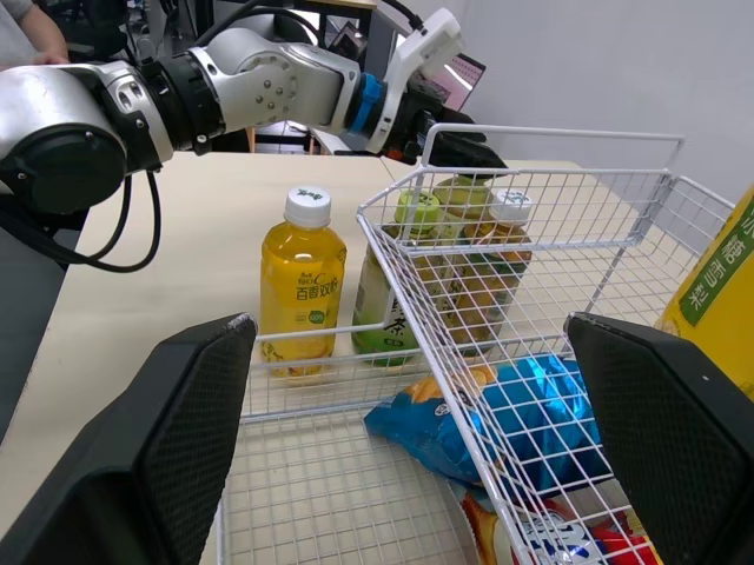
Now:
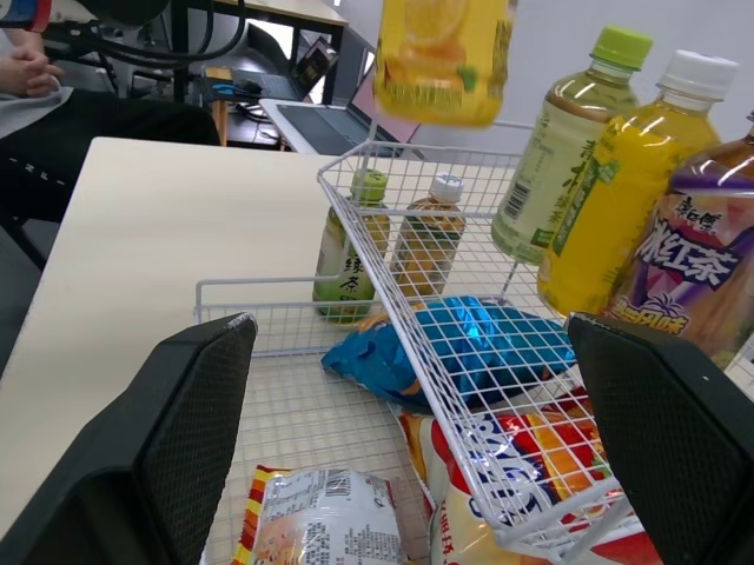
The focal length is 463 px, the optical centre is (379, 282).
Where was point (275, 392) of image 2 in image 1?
[311, 464]
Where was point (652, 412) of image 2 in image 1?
on the gripper
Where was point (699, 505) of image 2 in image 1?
on the gripper
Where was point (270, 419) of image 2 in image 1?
[307, 502]
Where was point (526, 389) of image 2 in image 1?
hidden
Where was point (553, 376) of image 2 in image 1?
hidden
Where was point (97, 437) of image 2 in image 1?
on the gripper
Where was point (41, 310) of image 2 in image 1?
[48, 365]
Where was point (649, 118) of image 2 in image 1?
out of view
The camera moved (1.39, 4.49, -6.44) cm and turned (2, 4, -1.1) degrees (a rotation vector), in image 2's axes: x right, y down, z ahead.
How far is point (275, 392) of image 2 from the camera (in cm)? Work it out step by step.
In image 1: (311, 464)
Lens distortion: small
With the camera's turn undone = (311, 464) rotated by (-2, -4, 1.1) degrees = (273, 484)
Disparity in y = 484 − 392 = 92 px
Pixels from centre = 484 − 282 = 202 px
Depth = (focal length × move down − pixels from centre × move ahead) ÷ disparity = (463 × 4.49 − 202 × (-6.44)) ÷ 92 = (2078.87 − (-1300.88)) ÷ 92 = 3379.75 ÷ 92 = 36.7 cm
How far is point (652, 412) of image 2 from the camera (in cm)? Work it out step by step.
In image 1: it moves with the camera, so can't triangulate
Estimated depth ≈ 7.3 cm
